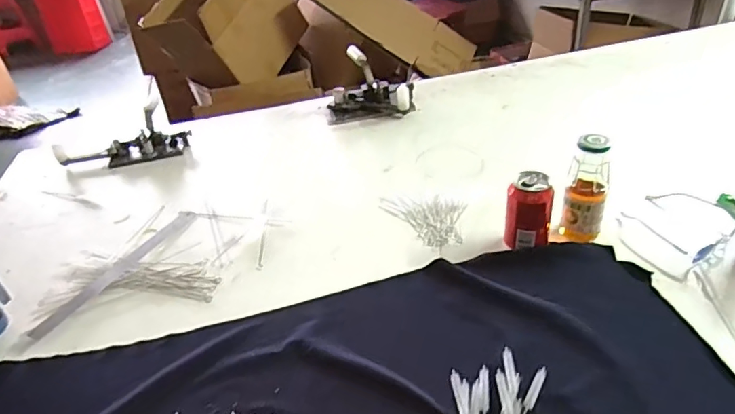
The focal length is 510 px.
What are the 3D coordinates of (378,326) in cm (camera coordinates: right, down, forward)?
(1.4, 15.4, 65.1)

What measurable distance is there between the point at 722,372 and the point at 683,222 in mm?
251

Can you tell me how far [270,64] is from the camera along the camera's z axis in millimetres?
1914

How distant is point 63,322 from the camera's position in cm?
69.6

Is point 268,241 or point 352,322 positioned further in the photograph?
point 268,241

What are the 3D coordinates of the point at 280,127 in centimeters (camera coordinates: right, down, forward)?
(-19.9, -18.0, 115.8)

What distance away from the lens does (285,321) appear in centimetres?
68.3

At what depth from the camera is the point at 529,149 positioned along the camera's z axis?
0.984m

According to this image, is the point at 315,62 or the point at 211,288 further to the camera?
the point at 315,62

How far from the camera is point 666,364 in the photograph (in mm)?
581

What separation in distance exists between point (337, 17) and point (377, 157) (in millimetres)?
1069

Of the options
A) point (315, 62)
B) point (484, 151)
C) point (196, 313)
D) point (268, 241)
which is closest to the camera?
point (196, 313)

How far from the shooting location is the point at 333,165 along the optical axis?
1.031 metres

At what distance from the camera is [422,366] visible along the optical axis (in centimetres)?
59.8

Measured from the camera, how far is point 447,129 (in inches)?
42.78

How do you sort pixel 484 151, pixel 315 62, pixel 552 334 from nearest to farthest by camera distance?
pixel 552 334, pixel 484 151, pixel 315 62

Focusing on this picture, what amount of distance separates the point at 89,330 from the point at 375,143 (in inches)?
25.07

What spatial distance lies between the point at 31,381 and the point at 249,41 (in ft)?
4.729

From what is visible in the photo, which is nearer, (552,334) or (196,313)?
(552,334)

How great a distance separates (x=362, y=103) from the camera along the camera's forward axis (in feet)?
3.895

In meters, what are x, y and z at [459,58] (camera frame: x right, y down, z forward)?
(0.376, -0.607, 2.077)

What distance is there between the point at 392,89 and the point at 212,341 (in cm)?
74.0

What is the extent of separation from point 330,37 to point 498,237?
136.2 centimetres
